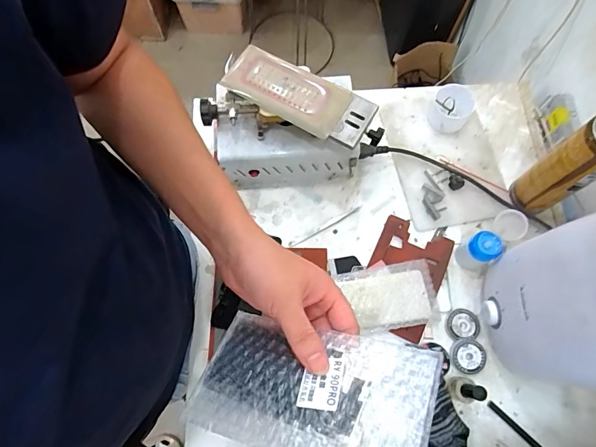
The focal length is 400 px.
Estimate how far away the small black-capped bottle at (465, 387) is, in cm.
51.9
